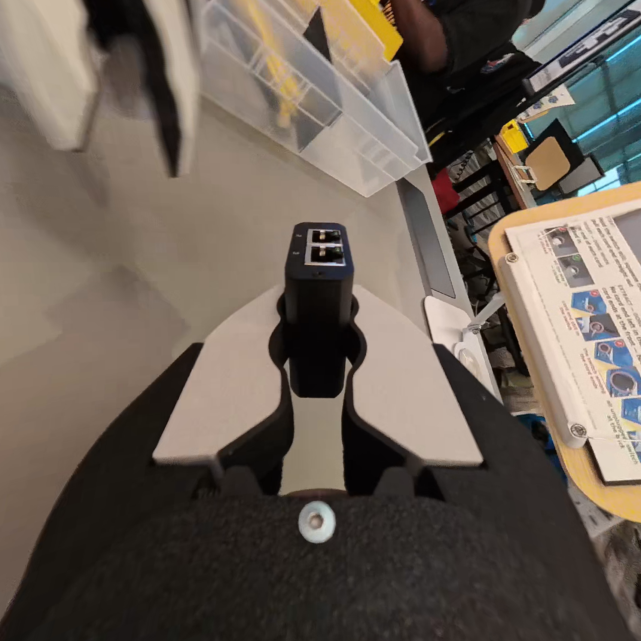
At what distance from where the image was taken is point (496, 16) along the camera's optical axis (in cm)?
89.6

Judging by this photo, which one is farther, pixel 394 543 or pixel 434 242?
pixel 434 242

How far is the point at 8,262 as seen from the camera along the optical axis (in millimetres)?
156

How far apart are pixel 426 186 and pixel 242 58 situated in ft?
1.705

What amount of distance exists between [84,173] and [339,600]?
0.846 ft

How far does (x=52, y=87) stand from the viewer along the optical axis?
3.86 inches

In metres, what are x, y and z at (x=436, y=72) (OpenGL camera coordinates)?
(0.389, 0.833, -0.990)

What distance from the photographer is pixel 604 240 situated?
1.126 feet

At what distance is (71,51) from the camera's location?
9.8 cm

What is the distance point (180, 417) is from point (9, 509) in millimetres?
129

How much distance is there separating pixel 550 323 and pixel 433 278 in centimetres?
21.4

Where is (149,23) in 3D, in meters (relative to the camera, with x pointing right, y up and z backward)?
(-0.077, 0.134, -0.133)

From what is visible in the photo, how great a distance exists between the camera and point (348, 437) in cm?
7.6

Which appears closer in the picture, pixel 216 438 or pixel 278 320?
pixel 216 438

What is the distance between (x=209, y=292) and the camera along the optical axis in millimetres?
228

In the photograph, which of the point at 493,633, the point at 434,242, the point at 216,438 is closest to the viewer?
the point at 493,633

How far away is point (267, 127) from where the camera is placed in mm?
331
